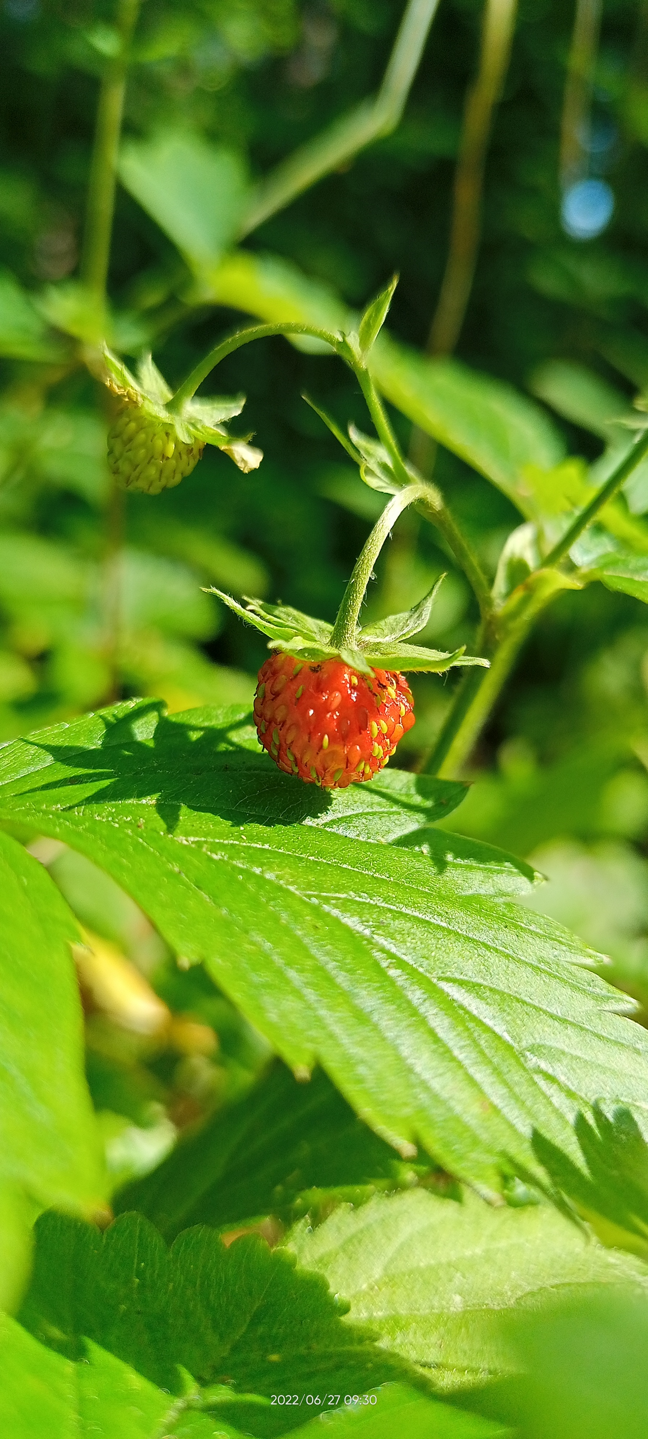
the surface at (x=287, y=1138)-the red wild strawberry seen at (x=330, y=718) closer to camera: The red wild strawberry seen at (x=330, y=718).
camera-to-strawberry leaf seen at (x=201, y=1316) distance: 11.0 centimetres.
d(the strawberry leaf seen at (x=201, y=1316), the red wild strawberry seen at (x=330, y=718)): 4.4 centimetres.
range the unripe green strawberry seen at (x=165, y=429) to the green calyx of strawberry seen at (x=363, y=645): 2.3 centimetres.
camera depth of the unripe green strawberry seen at (x=165, y=429): 12.0 centimetres.
distance from camera to the green calyx of strawberry seen at (x=363, y=645): 11.6 centimetres.
the surface at (x=106, y=816) z distance from camera: 11.2 centimetres.
